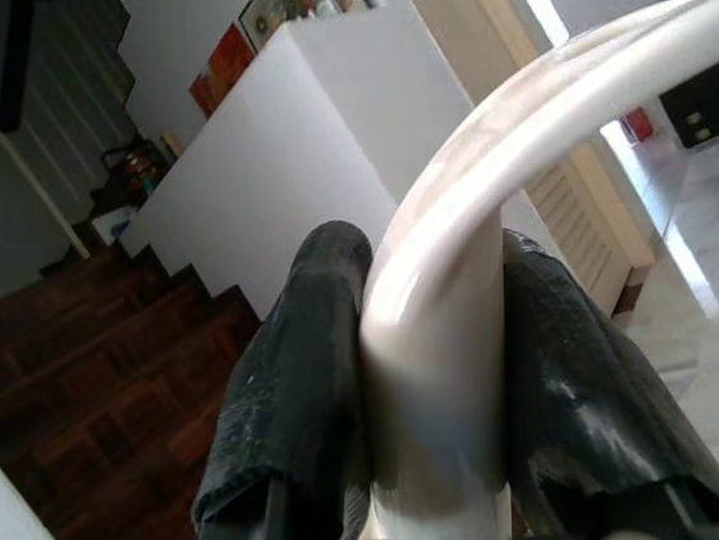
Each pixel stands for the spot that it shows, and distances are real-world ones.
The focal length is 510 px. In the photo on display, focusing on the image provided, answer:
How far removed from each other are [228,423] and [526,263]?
4.4 centimetres

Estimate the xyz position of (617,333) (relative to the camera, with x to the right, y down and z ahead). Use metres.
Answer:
(0.032, 0.008, 0.064)

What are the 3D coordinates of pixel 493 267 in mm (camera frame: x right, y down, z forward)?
(16, 0, 61)

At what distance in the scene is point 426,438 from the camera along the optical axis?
6.6cm

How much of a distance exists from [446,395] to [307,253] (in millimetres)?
30

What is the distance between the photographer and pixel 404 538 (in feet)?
0.23

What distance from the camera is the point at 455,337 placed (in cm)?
6.1

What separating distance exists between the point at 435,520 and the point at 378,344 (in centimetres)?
2.7

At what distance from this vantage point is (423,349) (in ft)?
0.20

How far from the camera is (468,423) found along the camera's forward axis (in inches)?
2.60

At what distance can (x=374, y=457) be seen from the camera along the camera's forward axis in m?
0.07

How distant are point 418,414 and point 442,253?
0.02 meters

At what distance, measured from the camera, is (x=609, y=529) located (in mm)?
68

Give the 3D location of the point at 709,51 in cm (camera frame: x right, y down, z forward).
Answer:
(4.4, -2.8, 6.3)

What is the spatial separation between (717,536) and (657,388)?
1.9 centimetres

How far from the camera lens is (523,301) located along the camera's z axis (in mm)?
66

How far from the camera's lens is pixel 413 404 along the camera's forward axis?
6.4 cm
